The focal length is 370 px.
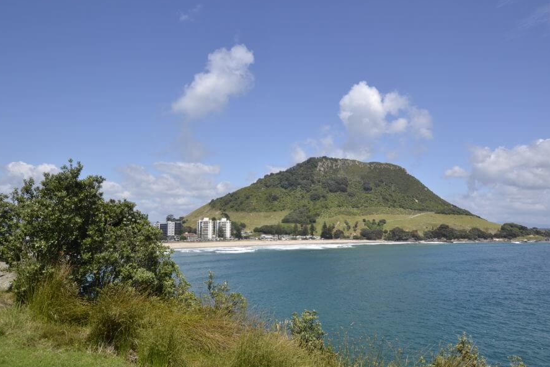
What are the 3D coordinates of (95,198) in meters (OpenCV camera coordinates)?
(-5.34, 0.45, 11.28)

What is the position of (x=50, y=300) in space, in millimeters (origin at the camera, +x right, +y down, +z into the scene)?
(-4709, 2452, 8029)

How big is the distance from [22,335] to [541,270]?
70.6 metres

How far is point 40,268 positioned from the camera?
30.3 ft

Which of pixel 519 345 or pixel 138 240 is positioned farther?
pixel 519 345

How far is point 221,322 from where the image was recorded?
8236 mm

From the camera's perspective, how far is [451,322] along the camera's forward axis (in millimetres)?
26896

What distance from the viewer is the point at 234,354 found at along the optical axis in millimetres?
6077

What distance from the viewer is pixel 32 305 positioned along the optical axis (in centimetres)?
802

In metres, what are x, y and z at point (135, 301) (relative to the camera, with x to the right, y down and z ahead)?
(-2.91, 2.47, 7.93)

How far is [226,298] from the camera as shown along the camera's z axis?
11925mm

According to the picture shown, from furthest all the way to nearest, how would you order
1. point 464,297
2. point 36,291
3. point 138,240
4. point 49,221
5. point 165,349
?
1. point 464,297
2. point 138,240
3. point 49,221
4. point 36,291
5. point 165,349

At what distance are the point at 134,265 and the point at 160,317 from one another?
397cm

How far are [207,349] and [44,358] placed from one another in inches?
106

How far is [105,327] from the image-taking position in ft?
23.8

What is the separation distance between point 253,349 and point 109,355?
2.81m

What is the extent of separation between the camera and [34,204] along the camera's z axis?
10.4 meters

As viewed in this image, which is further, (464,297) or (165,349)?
(464,297)

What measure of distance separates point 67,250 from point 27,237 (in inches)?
42.1

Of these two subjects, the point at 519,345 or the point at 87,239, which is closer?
the point at 87,239

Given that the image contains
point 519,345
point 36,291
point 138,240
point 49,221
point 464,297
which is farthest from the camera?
point 464,297

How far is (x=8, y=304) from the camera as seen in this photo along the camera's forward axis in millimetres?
9194

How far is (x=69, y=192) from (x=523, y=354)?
23531 mm
